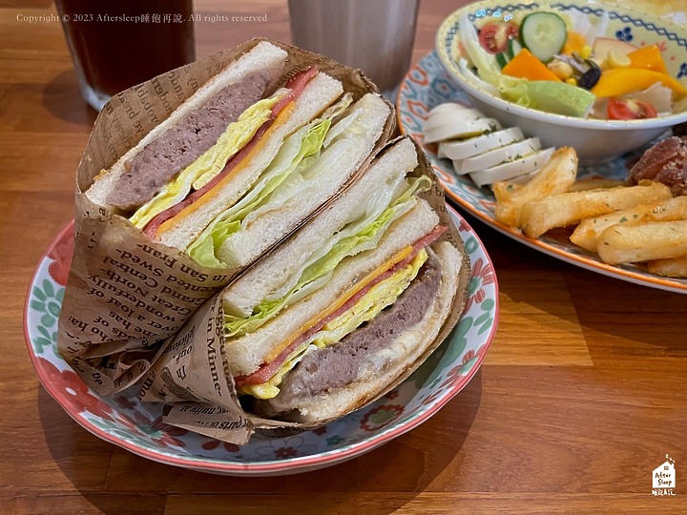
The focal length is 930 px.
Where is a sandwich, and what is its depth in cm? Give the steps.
Location: (243, 158)
Edges: (123, 216), (378, 95)
Apparent size = √((378 − 123)² + (216 − 95)²) = 282 px
Real size ≈ 12.3 cm
Distance from the camera = focal length × real size / apparent size = 930 × 12.3 / 282 = 40.6 cm
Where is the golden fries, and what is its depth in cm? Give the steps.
Location: (585, 206)
Edges: (520, 219), (669, 189)
Apparent size = √((669 − 520)² + (219 − 189)²) = 152 px
Real size ≈ 7.8 cm
Distance from the camera = focal length × real size / apparent size = 930 × 7.8 / 152 = 47.7 cm
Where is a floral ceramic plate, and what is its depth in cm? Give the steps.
Location: (260, 450)
Edges: (47, 389), (474, 374)
Apparent size = √((474 − 47)² + (389 − 374)²) = 427 px
Real size ≈ 17.9 cm
Distance from the camera = focal length × real size / apparent size = 930 × 17.9 / 427 = 39.0 cm
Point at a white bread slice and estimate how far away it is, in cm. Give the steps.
Location: (322, 298)
Edges: (230, 367), (432, 211)
Apparent size = √((432 − 230)² + (367 − 211)²) = 255 px
Real size ≈ 11.2 cm
Distance from the camera = focal length × real size / apparent size = 930 × 11.2 / 255 = 40.8 cm
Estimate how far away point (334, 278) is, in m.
0.411
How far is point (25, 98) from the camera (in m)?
0.626
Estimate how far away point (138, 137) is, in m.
0.420
